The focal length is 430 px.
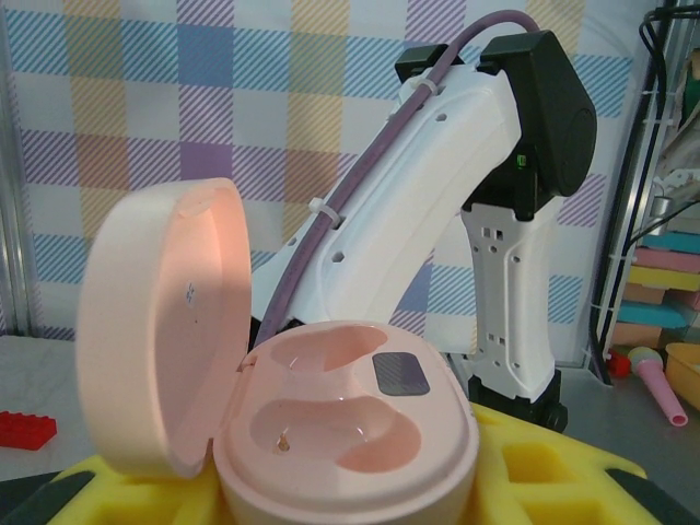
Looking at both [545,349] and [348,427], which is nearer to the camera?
[348,427]

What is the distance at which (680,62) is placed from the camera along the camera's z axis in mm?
626

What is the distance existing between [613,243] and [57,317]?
0.99 metres

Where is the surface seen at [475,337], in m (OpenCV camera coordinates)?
(0.238, 0.133, 0.777)

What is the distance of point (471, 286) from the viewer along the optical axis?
2.472 ft

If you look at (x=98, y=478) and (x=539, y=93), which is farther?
(x=539, y=93)

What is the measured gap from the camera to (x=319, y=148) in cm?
70.3

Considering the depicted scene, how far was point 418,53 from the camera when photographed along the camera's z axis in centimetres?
26.9

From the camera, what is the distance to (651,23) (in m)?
0.62

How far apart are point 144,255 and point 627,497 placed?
70 millimetres

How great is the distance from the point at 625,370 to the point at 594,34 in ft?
1.80

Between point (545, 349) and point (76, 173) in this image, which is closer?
point (545, 349)

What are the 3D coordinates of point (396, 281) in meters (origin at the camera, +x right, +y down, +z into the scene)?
(0.026, 0.009, 0.214)

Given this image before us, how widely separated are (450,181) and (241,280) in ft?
0.50

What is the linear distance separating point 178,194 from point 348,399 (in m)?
0.04

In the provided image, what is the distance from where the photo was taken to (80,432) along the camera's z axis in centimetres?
50.4

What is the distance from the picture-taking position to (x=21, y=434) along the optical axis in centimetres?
47.1

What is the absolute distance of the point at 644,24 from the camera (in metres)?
0.60

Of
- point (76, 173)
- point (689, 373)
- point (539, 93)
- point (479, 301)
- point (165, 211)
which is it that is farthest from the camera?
point (76, 173)

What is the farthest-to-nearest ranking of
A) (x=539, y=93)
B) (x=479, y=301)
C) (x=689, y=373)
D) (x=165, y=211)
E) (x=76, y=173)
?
(x=76, y=173)
(x=689, y=373)
(x=479, y=301)
(x=539, y=93)
(x=165, y=211)

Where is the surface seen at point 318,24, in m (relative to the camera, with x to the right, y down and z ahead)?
(-0.038, -0.367, 0.655)

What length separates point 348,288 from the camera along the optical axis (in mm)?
192

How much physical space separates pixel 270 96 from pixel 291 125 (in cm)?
5.4
